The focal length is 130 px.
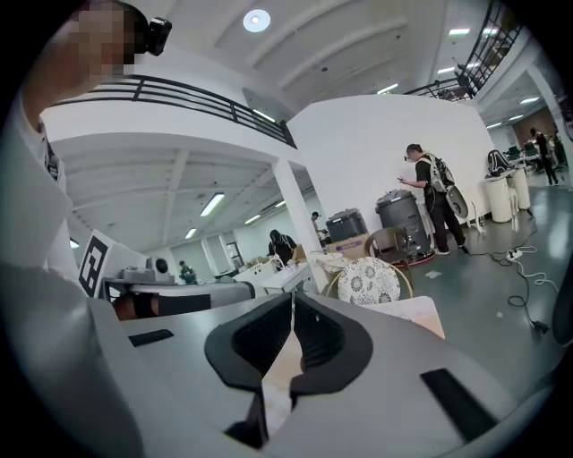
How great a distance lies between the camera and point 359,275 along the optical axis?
2.631 ft

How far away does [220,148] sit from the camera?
134.8cm

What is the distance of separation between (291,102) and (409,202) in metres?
5.135

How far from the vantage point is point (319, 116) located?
2.317m

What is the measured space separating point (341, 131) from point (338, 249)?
2.171 meters

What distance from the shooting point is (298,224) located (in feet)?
6.867

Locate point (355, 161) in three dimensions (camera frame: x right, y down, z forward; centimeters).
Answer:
(116.6, -117.5, 211.2)

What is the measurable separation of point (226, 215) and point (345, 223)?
376.1cm

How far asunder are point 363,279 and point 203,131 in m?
1.966

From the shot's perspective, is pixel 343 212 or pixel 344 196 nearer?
pixel 343 212

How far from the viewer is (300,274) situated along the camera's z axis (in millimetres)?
2000

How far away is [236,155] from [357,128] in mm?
2131

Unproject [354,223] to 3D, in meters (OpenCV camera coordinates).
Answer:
(0.941, -0.065, 1.843)

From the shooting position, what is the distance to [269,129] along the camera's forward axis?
2364 mm

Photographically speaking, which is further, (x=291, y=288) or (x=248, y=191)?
(x=248, y=191)

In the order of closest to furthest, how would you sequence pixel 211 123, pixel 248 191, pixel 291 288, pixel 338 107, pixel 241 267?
pixel 211 123, pixel 291 288, pixel 338 107, pixel 248 191, pixel 241 267

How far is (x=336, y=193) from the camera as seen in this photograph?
2.424 metres

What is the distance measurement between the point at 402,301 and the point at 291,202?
1880 millimetres

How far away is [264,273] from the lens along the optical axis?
13.427 feet

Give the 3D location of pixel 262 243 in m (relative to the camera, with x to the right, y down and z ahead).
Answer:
(-0.974, 0.577, 4.746)

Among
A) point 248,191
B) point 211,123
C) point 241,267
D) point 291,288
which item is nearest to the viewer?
point 211,123

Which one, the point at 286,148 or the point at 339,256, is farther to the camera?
the point at 286,148

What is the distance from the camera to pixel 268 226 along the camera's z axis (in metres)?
4.919
